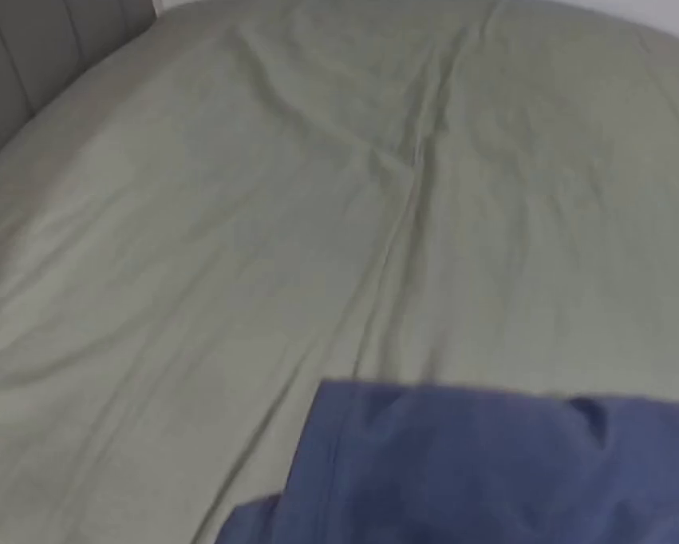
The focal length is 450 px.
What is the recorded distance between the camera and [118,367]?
9.47 inches

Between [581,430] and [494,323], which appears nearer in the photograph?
[581,430]

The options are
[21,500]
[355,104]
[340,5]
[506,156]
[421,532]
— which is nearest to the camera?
[421,532]

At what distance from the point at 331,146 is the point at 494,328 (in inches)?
8.28

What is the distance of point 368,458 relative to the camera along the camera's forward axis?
0.189m

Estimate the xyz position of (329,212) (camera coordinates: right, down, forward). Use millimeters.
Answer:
(-7, -41, 312)

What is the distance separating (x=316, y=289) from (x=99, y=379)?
137 millimetres

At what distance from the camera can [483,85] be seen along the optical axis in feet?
1.486

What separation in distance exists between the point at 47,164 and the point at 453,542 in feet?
1.709

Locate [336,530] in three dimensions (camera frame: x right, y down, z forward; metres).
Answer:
(-0.003, 0.105, 0.165)

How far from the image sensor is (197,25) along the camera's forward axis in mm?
734

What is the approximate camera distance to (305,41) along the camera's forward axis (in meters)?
0.578

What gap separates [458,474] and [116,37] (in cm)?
93.7

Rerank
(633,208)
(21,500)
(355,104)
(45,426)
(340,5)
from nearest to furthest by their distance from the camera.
(21,500)
(45,426)
(633,208)
(355,104)
(340,5)

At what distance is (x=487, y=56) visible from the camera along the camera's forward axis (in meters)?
0.519

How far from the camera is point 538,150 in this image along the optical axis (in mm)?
362

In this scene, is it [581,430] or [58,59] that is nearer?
[581,430]

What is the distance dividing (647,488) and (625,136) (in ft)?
1.176

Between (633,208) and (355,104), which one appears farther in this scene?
(355,104)

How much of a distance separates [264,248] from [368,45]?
38.7cm

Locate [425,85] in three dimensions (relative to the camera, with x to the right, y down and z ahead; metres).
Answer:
(0.083, -0.198, 0.452)

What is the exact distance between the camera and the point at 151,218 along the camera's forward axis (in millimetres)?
331

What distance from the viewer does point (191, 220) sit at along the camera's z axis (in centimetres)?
32.3
